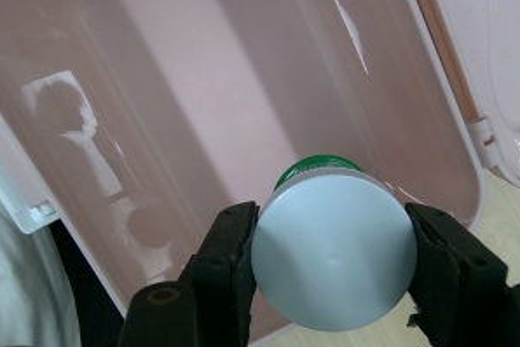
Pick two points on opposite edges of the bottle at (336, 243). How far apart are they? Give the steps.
Actual size ~ 3.7 cm
Edges: (286, 317), (379, 182)
Apparent size = sqrt((379 - 286)**2 + (317 - 182)**2) = 164 px
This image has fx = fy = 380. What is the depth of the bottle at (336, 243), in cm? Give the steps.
Distance from the camera = focal length * actual size / apparent size = 380 * 3.7 / 164 = 8.6 cm
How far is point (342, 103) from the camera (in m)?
0.266
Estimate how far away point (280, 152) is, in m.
0.269
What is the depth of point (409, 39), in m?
0.151
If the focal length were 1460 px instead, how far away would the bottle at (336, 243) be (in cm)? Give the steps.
Distance from the camera = focal length * actual size / apparent size = 1460 * 3.7 / 164 = 32.9 cm
